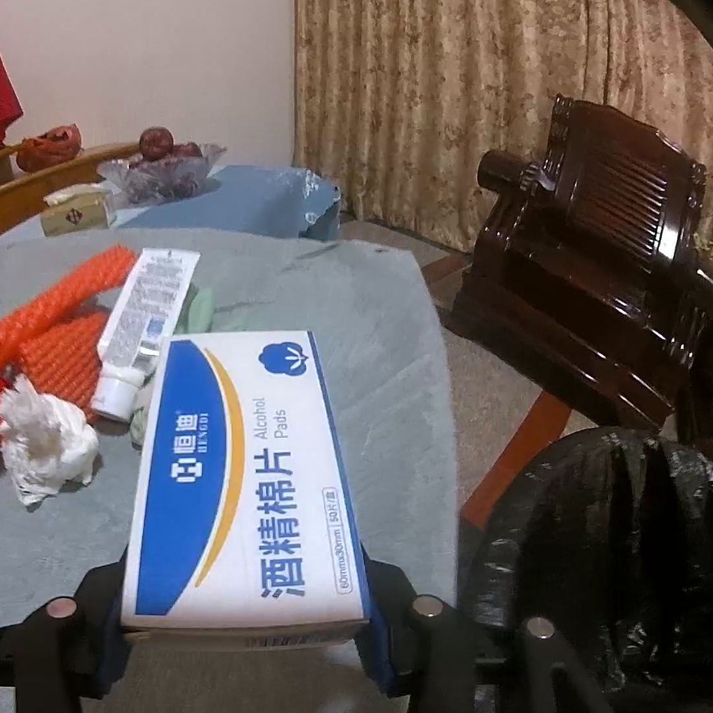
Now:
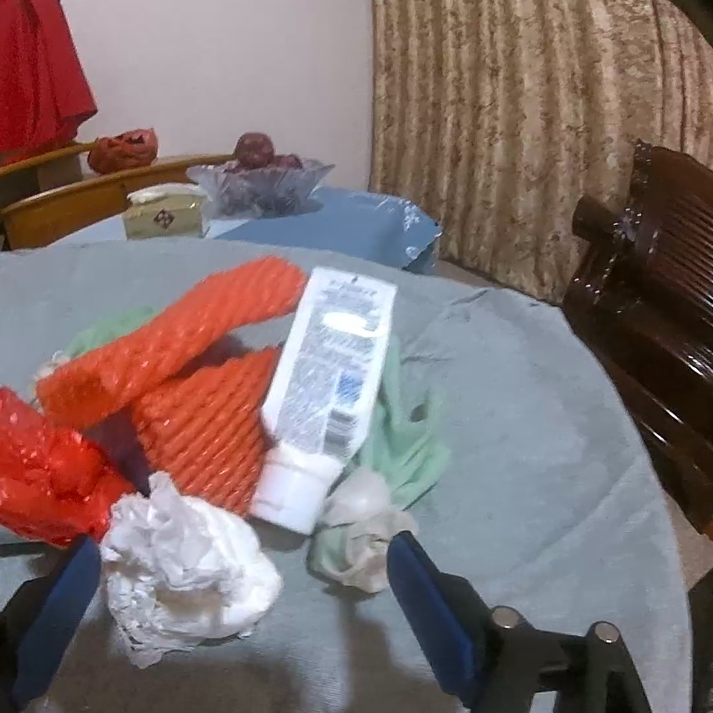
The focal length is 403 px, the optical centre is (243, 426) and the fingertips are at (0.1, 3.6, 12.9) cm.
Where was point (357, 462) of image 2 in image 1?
[155, 370]
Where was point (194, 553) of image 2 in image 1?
[39, 415]
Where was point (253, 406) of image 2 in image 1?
[92, 344]
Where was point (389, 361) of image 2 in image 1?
[195, 306]
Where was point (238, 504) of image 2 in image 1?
[85, 404]
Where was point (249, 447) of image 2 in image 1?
[91, 370]
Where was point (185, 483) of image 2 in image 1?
[46, 390]
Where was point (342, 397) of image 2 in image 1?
[150, 332]
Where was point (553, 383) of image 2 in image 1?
[373, 310]
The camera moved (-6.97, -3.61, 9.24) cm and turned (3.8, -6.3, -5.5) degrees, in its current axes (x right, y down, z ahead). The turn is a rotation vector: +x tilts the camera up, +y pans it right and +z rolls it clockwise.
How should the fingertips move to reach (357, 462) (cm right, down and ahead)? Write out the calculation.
Match in image 1: (155, 370)
Lens distortion: small
Without the rotation = (155, 370) rotated by (-3.8, 6.3, 5.5) degrees = (205, 392)
Parallax in x = 205 - 357 = -152 px
Pixels from centre = 205 - 243 = -38 px
Depth = (focal length × move right - pixels from centre × move ahead) / parallax = (403 × (-6.97) - (-38) × 9.24) / (-152) = (-2808.91 - (-351.12)) / (-152) = -2457.79 / (-152) = 16.2 cm
Right of the camera = (x - centre x) × depth / focal length = (357 - 243) × 16.2 / 403 = 4.6 cm
Down from the camera = (y - centre y) × depth / focal length = (462 - 426) × 16.2 / 403 = 1.4 cm
Offset = (right, down, depth) - fingertips = (4.6, 1.4, 16.2) - (0.1, 3.6, 12.9) = (4.5, -2.2, 3.3) cm
Between the fingers? no
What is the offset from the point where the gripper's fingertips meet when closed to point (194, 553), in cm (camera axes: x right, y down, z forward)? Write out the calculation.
Match in image 1: (39, 415)
Lens distortion: too large to triangulate
Depth by eye ≈ 9.8 cm
Right of the camera ≈ -1.3 cm
Down from the camera ≈ 3.2 cm
Offset = (right, down, depth) - fingertips = (-1.3, 3.2, 9.8) - (0.1, 3.6, 12.9) = (-1.4, -0.4, -3.1) cm
Between the fingers? maybe
